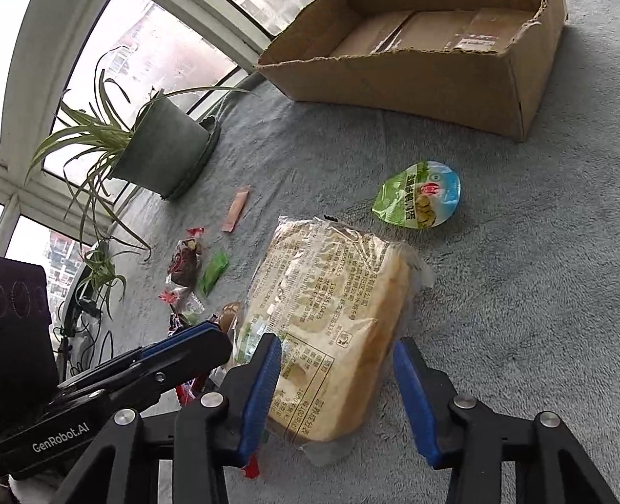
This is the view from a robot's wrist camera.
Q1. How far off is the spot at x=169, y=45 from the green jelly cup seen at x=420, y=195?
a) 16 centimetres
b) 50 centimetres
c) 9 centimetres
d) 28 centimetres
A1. b

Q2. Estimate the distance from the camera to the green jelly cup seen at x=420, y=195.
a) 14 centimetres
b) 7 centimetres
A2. a

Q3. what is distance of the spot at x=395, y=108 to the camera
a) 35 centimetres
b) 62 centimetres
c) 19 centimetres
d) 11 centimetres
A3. c

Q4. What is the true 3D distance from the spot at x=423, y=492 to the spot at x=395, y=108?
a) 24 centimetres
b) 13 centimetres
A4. a

